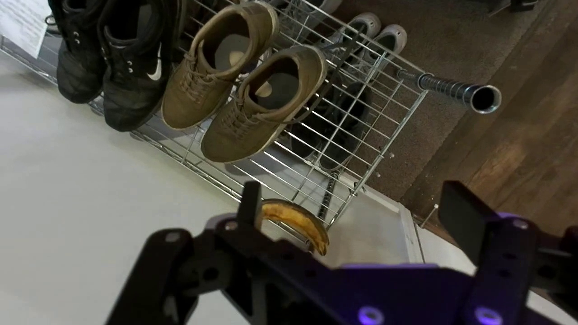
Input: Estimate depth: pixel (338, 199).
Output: approx. 104.5 cm
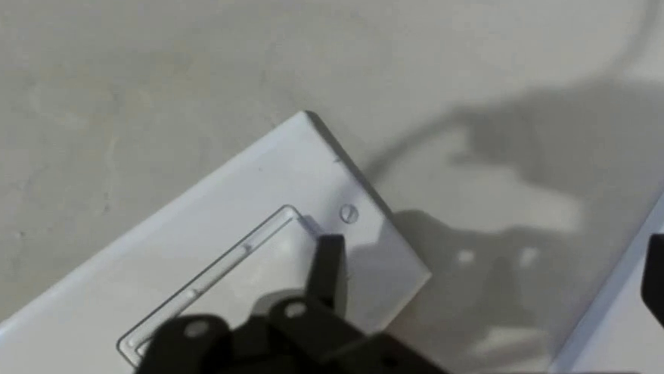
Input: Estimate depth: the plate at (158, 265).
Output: approx. 17.1 cm
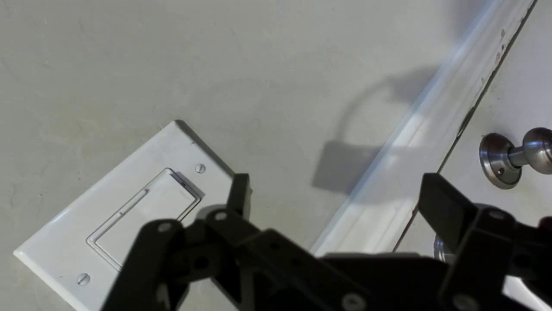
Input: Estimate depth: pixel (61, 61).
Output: approx. 21.8 cm
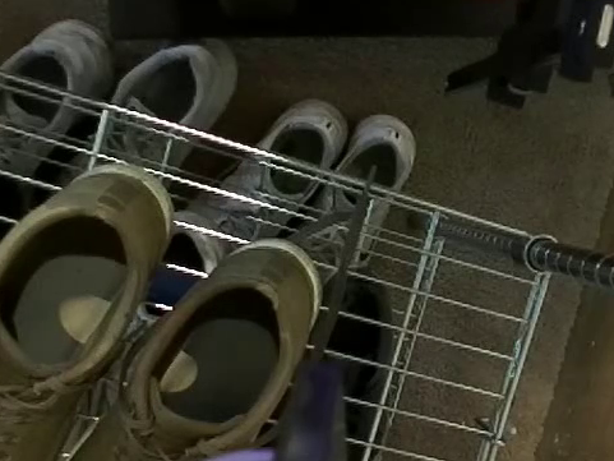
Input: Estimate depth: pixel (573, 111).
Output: approx. 137.6 cm
